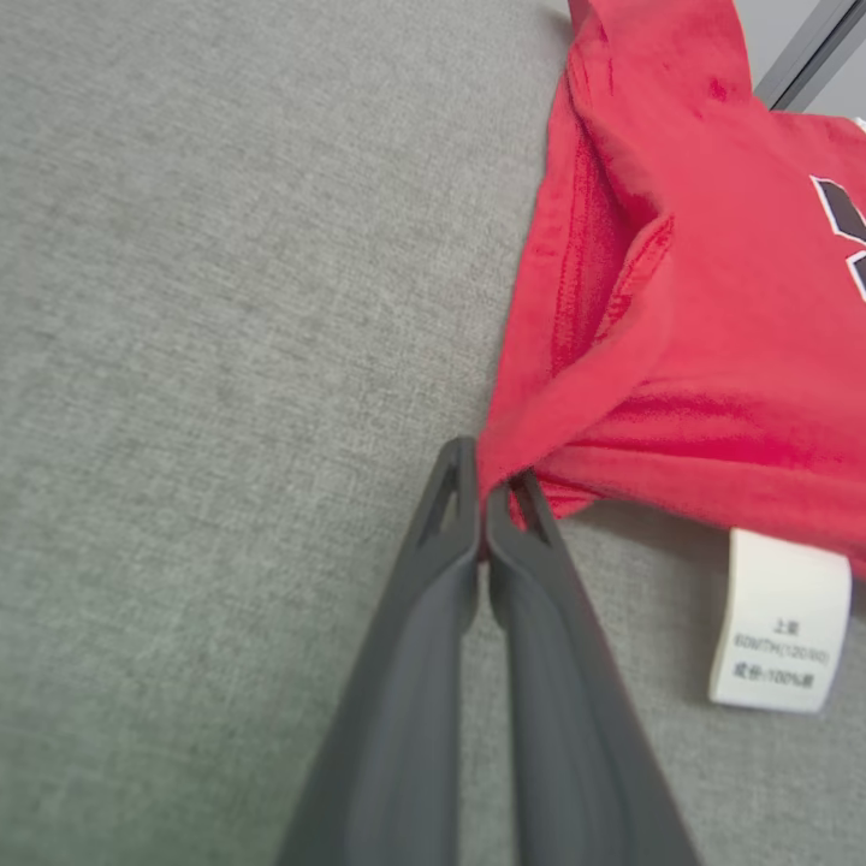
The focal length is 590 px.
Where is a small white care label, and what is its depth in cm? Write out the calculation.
Location: (781, 620)
Opposite edges: (770, 709), (793, 544)
Size in the image = sqrt((793 - 770)^2 + (709 - 544)^2) = 167 px
True size: about 3.2 cm
Depth = focal length * true size / size in the image = 590 * 3.2 / 167 = 11.3 cm
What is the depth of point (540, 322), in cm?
14.5
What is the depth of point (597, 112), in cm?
21.6
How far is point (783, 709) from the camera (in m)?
0.114
